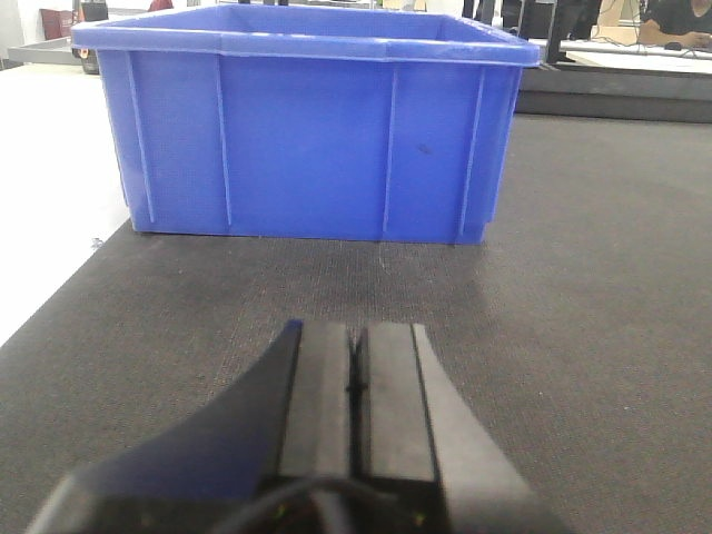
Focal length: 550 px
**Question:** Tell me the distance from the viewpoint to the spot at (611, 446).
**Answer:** 28 cm.

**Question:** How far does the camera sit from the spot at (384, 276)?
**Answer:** 43 cm.

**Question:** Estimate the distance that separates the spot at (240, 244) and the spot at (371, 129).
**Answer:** 15 cm.

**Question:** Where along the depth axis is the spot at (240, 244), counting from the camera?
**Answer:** 48 cm.

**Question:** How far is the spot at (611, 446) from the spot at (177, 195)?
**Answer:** 37 cm.

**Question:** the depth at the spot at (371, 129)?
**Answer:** 44 cm.

